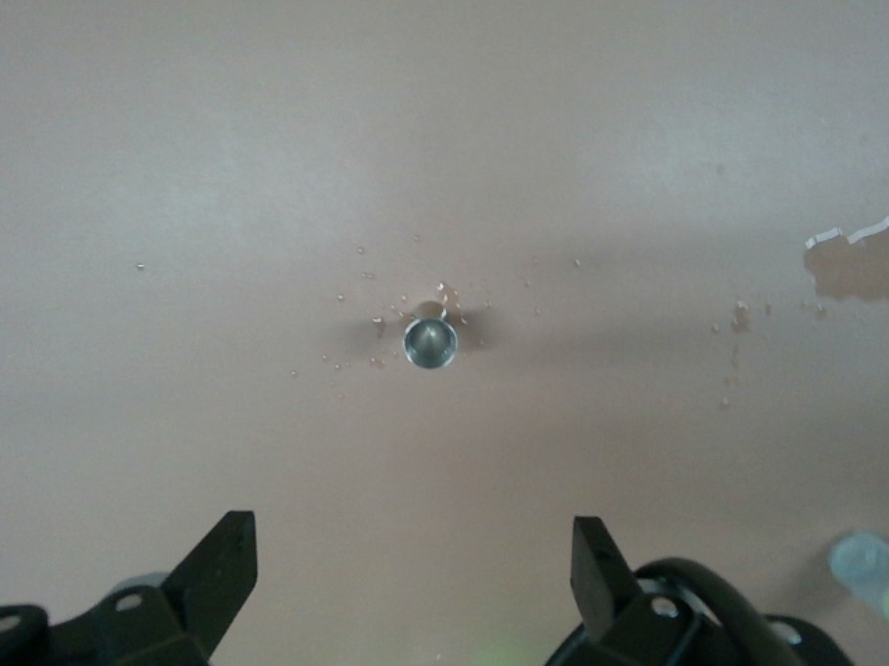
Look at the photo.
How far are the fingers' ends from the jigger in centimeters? 32.3 cm
